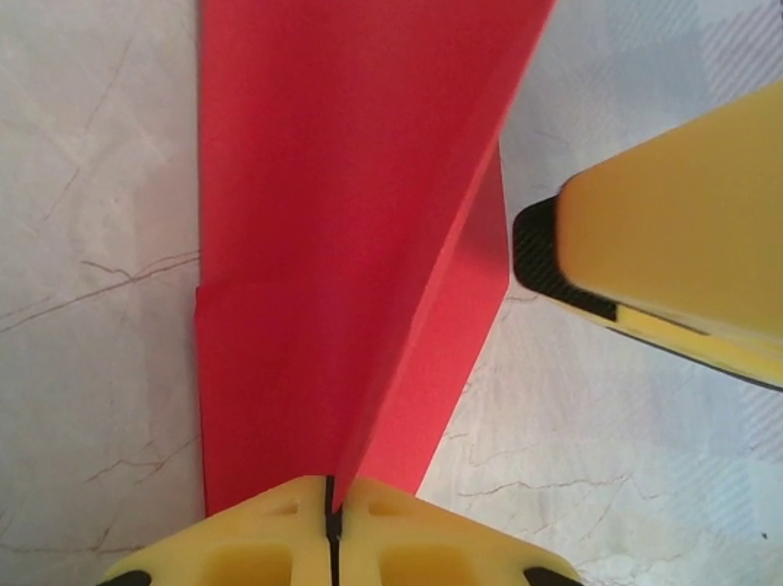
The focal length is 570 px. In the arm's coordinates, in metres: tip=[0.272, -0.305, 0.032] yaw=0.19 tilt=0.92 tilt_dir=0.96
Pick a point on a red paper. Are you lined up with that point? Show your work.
Red paper: pixel (364, 61)
Going straight down, the gripper lands at: (278, 494)
Error right in the image ≈ 0.011 m
Error up in the image ≈ 0.082 m
Image right, in the arm's axes = (cos(yaw), sin(yaw)) = (cos(0.19), sin(0.19)) = (0.982, 0.189)
Image up, in the arm's axes = (-sin(yaw), cos(yaw)) = (-0.189, 0.982)
Move = error right × image right + error up × image up = 0.011 × (0.982, 0.189) + 0.082 × (-0.189, 0.982) = (-0.005, 0.083) m
Goal = tip + move = (0.272, -0.305) + (-0.005, 0.083) = (0.267, -0.222) m
Length of the move = √((-0.005)² + 0.083²) = 0.083 m
Lined up (within 0.02 m)? 0.083 ≥ 0.02, so no
